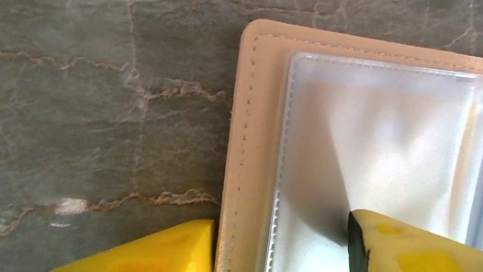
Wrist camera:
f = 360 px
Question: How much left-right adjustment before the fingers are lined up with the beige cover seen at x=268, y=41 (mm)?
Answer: 5 to the left

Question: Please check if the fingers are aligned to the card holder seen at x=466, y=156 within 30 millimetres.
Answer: Nope

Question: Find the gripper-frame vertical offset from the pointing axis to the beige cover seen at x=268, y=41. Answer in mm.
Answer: 46 up

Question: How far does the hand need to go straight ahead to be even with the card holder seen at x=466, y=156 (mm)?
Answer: 18

